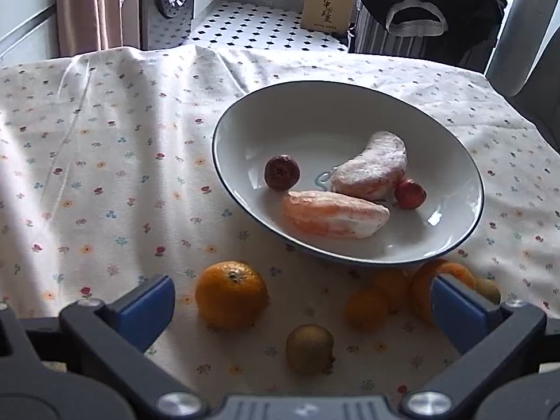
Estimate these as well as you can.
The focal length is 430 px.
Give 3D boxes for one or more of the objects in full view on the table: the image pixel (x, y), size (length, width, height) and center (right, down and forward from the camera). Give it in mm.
orange fruit: [229, 295]; [39, 28, 32]; [-27, 52, 235] mm
orange fruit: [367, 310]; [24, 22, 18]; [50, 63, 248] mm
orange fruit: [394, 283]; [25, 19, 19]; [69, 52, 261] mm

